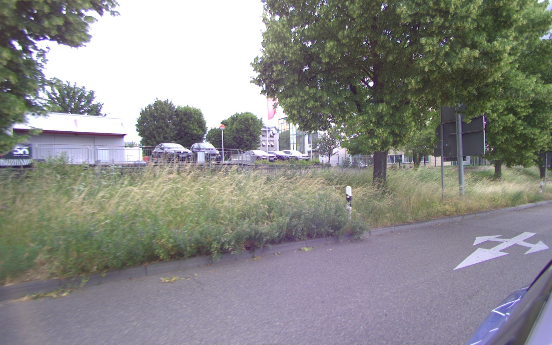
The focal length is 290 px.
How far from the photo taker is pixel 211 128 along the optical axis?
64.3 meters

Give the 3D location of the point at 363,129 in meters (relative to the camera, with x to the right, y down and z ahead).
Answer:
(2.73, -1.15, 8.53)

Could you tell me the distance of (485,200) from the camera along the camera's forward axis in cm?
1136

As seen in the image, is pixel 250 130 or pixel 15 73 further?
pixel 250 130

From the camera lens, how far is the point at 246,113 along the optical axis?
54.3 metres

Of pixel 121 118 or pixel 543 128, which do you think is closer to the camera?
pixel 543 128

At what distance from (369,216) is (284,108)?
4.08 meters

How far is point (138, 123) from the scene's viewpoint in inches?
2160

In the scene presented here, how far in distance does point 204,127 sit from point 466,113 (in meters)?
55.1

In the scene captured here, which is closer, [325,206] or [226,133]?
[325,206]

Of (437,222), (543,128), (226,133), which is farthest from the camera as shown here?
(226,133)

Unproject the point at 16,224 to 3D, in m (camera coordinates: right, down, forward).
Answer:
(-4.09, 0.86, 4.56)

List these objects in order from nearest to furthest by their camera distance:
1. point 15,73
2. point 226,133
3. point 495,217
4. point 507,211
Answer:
1. point 15,73
2. point 495,217
3. point 507,211
4. point 226,133

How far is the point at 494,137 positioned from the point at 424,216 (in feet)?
43.1

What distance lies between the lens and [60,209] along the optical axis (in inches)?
196

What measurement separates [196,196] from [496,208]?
12.0 meters

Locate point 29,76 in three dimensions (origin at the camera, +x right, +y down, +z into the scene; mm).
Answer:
(-5300, -1946, 6233)

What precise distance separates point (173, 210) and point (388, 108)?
6.65m

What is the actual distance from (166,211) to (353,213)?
4.36m

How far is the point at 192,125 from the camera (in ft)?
190

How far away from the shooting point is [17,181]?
249 inches

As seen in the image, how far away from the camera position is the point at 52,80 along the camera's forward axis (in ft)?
21.5

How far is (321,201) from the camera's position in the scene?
22.6ft
